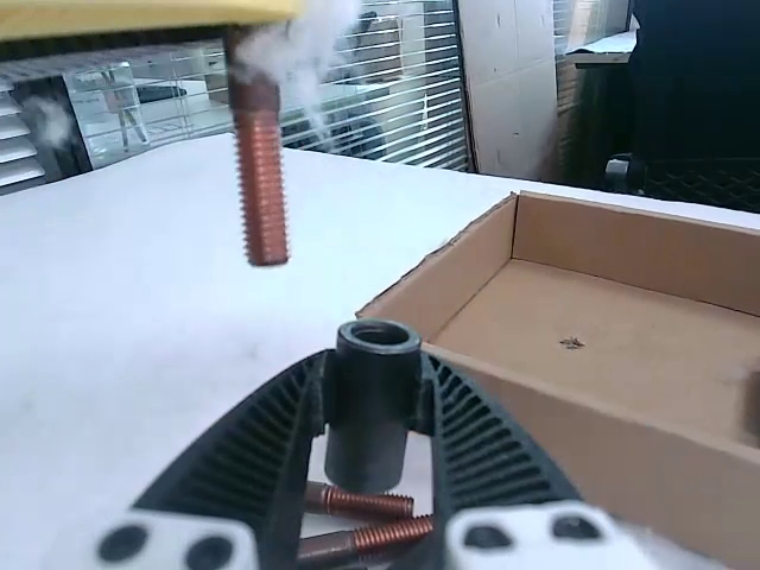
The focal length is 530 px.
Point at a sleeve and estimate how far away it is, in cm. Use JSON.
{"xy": [378, 405], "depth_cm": 11.9}
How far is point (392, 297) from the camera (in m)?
0.23
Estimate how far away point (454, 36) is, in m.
1.04
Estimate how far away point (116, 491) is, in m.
0.20
